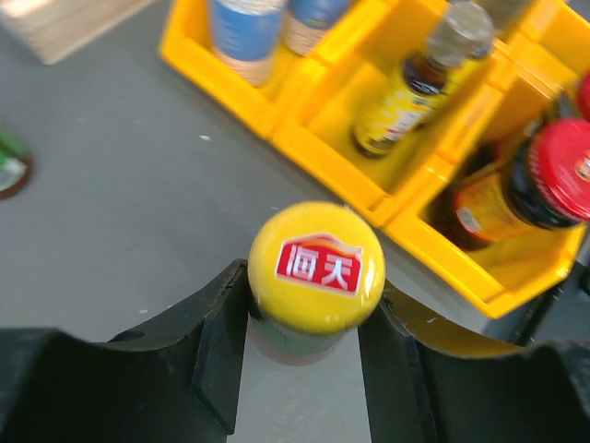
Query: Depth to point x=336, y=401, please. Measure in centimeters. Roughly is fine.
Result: 29 centimeters
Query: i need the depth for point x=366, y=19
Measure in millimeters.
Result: 293 millimeters
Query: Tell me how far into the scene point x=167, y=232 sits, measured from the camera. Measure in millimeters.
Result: 296 millimeters
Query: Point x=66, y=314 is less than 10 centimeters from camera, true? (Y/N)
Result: N
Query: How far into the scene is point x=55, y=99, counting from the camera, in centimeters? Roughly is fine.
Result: 31 centimeters
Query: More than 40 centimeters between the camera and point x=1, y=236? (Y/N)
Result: N
